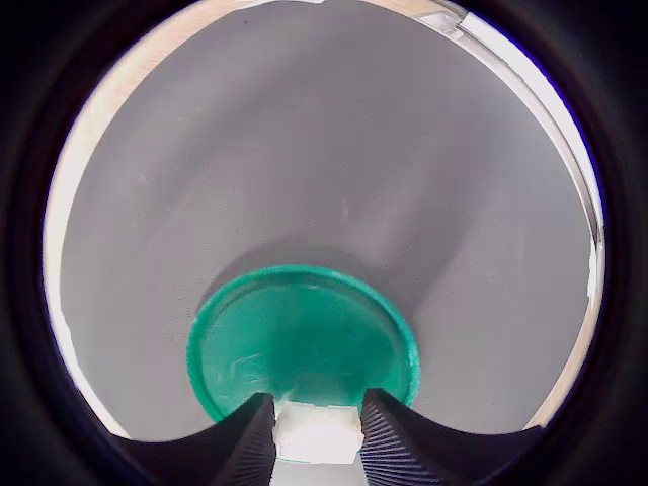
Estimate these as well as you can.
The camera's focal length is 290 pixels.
depth from camera for the green lid near (303,344)
Answer in cm. Answer in JSON.

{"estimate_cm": 9}

depth from camera for the point at (212,130)
Answer in cm. Answer in JSON.

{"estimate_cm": 10}

depth from camera for the point at (258,287)
Answer in cm. Answer in JSON.

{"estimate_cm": 9}

depth from camera for the point at (349,407)
Answer in cm. Answer in JSON.

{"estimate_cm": 9}

depth from camera for the point at (391,262)
Answer in cm. Answer in JSON.

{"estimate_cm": 10}

